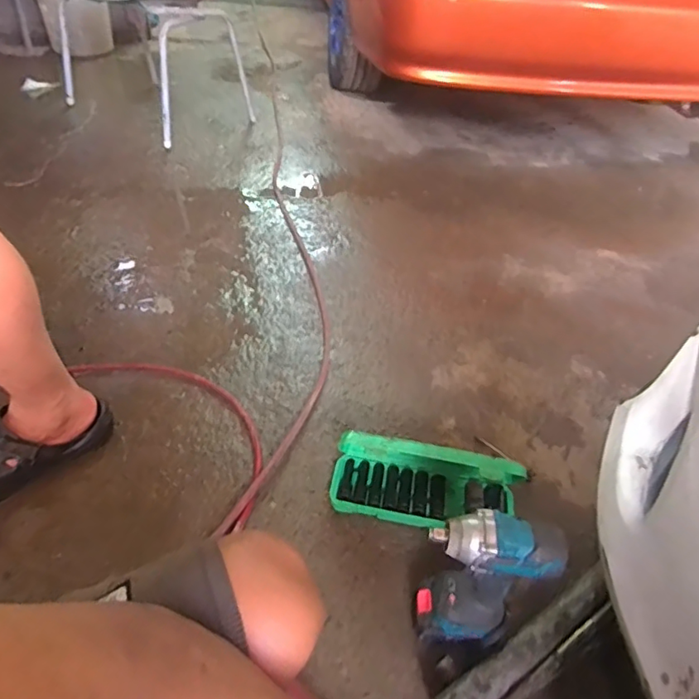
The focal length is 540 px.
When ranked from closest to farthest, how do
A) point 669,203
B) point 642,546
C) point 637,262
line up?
point 642,546
point 637,262
point 669,203

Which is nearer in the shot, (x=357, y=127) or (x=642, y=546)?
(x=642, y=546)

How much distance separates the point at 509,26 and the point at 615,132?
80.6 cm

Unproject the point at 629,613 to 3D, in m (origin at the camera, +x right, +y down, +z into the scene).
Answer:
(0.261, 0.246, 0.506)

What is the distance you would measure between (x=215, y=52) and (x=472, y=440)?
229.4 centimetres

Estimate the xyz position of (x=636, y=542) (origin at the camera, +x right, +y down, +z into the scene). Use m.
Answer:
(0.267, 0.179, 0.504)

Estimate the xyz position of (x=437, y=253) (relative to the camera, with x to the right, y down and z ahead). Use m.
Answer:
(0.236, -0.258, 1.450)

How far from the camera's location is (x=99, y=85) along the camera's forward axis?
2141mm

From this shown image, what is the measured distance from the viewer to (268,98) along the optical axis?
7.268ft

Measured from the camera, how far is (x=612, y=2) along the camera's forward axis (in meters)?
1.537

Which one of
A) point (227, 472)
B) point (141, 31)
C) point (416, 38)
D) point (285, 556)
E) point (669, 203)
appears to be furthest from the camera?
point (141, 31)

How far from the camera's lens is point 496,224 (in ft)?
5.238

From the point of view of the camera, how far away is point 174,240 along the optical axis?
139.9 centimetres

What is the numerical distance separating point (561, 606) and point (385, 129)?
187.1cm

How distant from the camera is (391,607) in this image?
0.752 meters

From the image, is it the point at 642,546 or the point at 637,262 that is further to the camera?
the point at 637,262

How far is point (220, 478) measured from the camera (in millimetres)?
884

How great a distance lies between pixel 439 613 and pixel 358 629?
4.54 inches

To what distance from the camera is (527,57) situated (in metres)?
1.674

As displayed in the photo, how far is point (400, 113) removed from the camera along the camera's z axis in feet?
7.449

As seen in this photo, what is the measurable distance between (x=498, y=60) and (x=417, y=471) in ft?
4.629

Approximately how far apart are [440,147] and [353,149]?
34.3 cm

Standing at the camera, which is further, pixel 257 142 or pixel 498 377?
pixel 257 142
